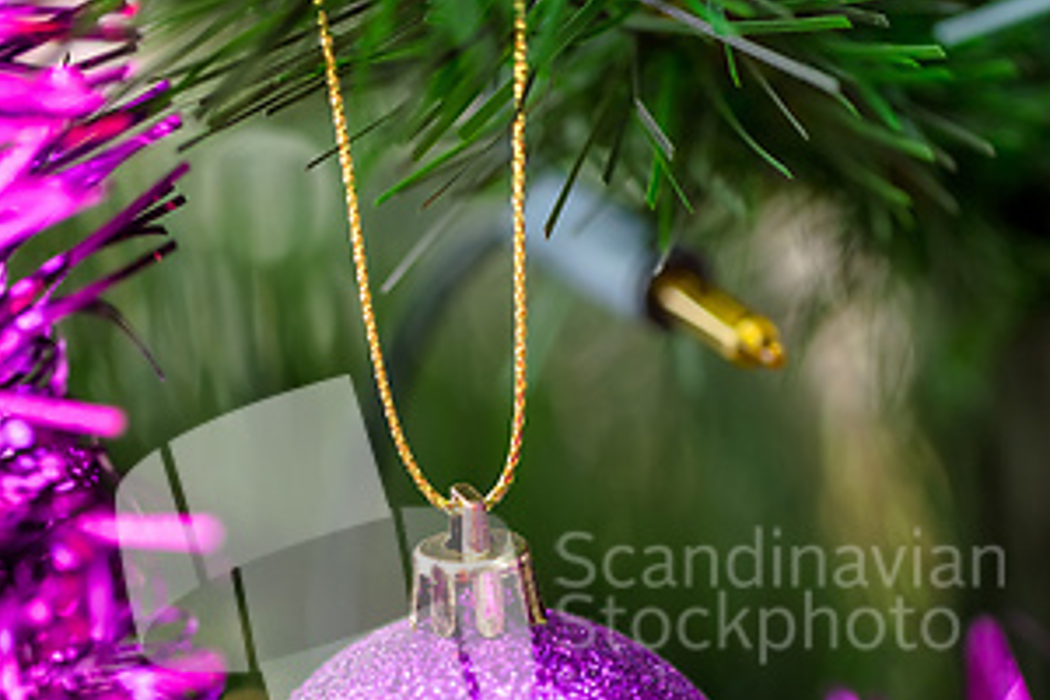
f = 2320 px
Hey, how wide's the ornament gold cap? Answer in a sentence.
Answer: The span of the ornament gold cap from edge to edge is 14 millimeters.
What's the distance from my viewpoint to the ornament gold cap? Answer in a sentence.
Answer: The estimated depth of the ornament gold cap from the camera is 268 millimeters.
